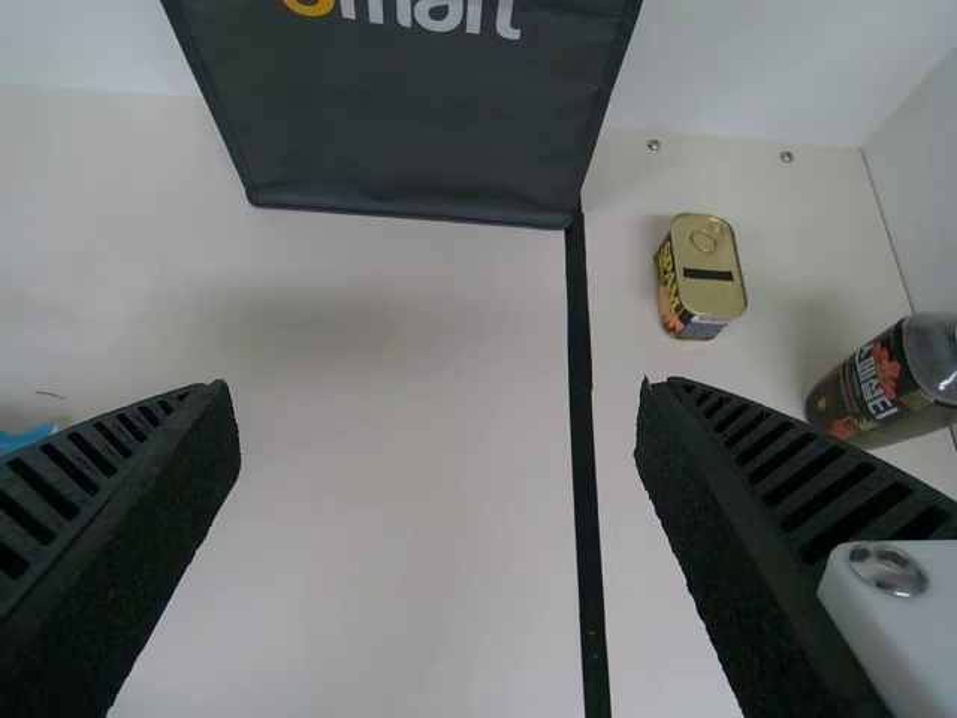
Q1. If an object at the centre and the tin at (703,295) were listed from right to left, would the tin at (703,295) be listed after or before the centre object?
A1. before

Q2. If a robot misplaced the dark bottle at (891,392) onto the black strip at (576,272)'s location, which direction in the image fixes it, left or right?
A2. right

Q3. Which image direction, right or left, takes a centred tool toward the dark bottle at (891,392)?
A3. right

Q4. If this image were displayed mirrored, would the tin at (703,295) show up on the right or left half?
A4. left

